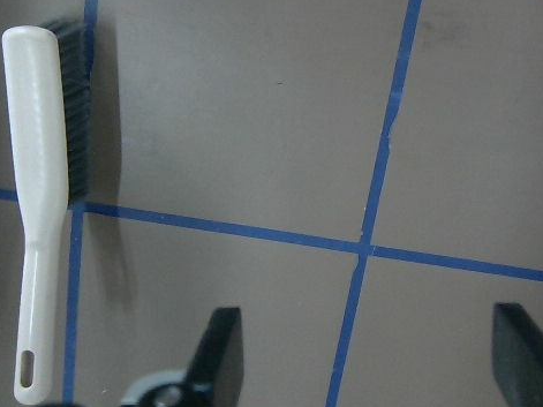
Q: How far laterally do the gripper fingers have to travel to be aligned with the brush near (43,55)?
A: 20.6cm left
Q: If we only count the gripper's forward direction, how far is the brush near (43,55) from the fingertips?
A: 21.3cm
Q: up or down, tool frame, gripper line to the brush near (43,55), how far
A: 9.2cm up
